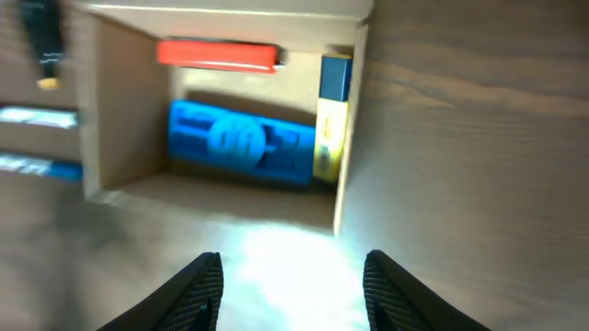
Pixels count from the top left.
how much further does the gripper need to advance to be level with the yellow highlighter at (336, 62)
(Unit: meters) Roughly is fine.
0.16 m
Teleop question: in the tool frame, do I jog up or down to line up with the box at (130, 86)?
up
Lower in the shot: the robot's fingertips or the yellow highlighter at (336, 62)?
the robot's fingertips
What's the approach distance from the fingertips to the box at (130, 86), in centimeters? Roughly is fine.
18 cm
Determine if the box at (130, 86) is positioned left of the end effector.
yes
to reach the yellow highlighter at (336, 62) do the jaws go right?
yes
